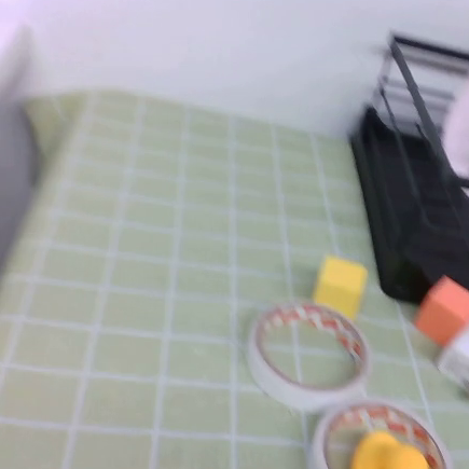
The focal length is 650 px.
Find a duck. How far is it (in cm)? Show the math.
Pixel: (386, 465)
Edge pixels: (350, 461), (426, 461)
Span in the image = 426 − 350 = 76 px
Actual span ≈ 4.8 cm
Depth = focal length × actual span ÷ span in the image = 650 × 4.8 ÷ 76 = 41.1 cm
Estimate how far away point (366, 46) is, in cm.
73.9
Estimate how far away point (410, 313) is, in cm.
55.8
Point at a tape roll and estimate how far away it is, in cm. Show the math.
Pixel: (295, 395)
Edge pixels: (247, 357), (369, 357)
Span in the image = 369 − 247 = 122 px
Actual span ≈ 9.0 cm
Depth = focal length × actual span ÷ span in the image = 650 × 9.0 ÷ 122 = 48.0 cm
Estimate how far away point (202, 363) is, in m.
0.453
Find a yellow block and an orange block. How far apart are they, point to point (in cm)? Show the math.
Yellow block: at (341, 283), depth ≈ 50.2 cm
Orange block: at (451, 306), depth ≈ 52.1 cm
Gap in the image plane ≈ 9.1 cm
Depth gap = 52.1 − 50.2 = 1.9 cm
Total distance = √(gap in the image plane² + depth gap²) = √(9.1² + 1.9²) = 9.3 cm
